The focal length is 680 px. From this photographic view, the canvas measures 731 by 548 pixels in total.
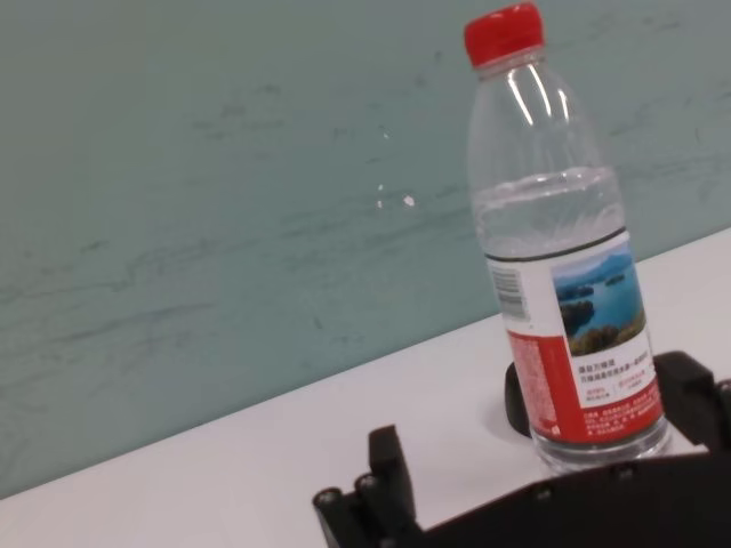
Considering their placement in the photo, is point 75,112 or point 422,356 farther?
point 422,356

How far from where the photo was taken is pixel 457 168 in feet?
1.945

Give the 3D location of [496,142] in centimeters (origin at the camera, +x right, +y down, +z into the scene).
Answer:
(5.3, -6.2, 29.5)

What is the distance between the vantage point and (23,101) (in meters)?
0.486

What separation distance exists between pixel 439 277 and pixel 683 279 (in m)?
0.205

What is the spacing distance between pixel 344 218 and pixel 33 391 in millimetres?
272

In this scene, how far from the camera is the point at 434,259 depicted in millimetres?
600

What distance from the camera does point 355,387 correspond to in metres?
0.547

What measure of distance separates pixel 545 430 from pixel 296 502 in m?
0.160

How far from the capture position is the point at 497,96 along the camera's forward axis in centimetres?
29.3

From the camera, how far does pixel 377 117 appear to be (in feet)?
1.851

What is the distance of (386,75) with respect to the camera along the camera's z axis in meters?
0.561

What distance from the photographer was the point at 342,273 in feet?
1.891

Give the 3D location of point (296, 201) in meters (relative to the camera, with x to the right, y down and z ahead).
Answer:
(-0.063, -0.069, 0.556)

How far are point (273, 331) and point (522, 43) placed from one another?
346 mm

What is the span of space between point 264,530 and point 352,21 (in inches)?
15.11

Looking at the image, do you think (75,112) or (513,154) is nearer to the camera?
(513,154)

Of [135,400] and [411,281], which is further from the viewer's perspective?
[411,281]

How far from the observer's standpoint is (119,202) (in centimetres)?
51.6

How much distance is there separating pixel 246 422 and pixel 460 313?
211 mm

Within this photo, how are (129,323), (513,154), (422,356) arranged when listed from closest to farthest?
(513,154) → (129,323) → (422,356)

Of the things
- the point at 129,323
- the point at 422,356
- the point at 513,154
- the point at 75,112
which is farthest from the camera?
the point at 422,356

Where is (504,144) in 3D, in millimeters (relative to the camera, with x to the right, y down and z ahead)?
(56, -61, 293)
